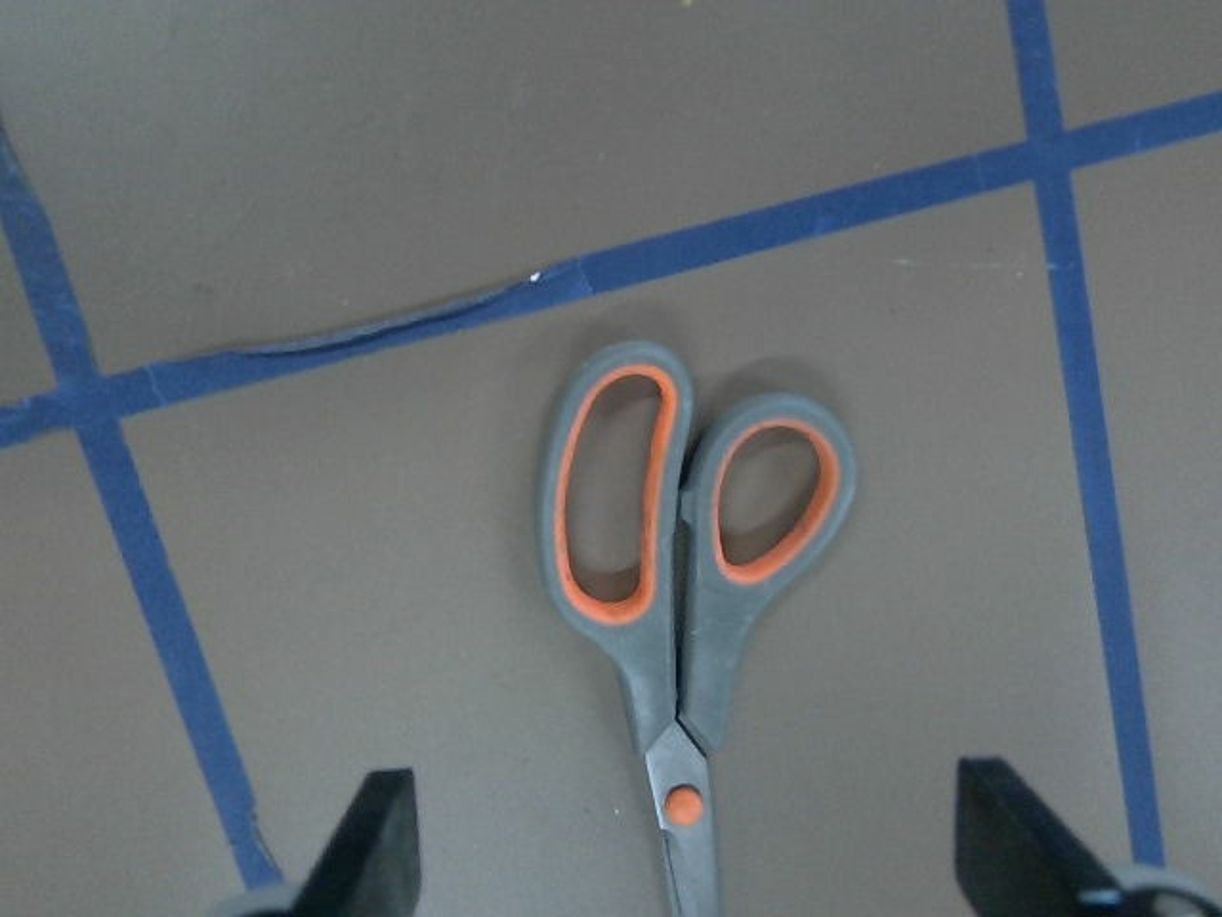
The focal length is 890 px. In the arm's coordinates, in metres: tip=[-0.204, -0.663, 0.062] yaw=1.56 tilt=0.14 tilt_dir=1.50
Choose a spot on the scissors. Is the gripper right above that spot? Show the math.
Scissors: at (676, 660)
Going straight down, the gripper lands at: (631, 670)
Offset right in the picture ≈ 0.012 m
Offset up in the picture ≈ 0.000 m
Picture right, in the arm's axes = (cos(yaw), sin(yaw)) = (cos(1.56), sin(1.56)) = (0.011, 1.000)
Picture up, in the arm's axes = (-sin(yaw), cos(yaw)) = (-1.000, 0.011)
Move = offset right * picture right + offset up * picture up = 0.012 * (0.011, 1.000) + 0.000 * (-1.000, 0.011) = (0.000, 0.012) m
New position = tip + move = (-0.204, -0.663) + (0.000, 0.012) = (-0.204, -0.651) m
Distance to move = sqrt(0.000^2 + 0.012^2) = 0.012 m
Lined up (within 0.02 m)? 0.012 < 0.02, so yes
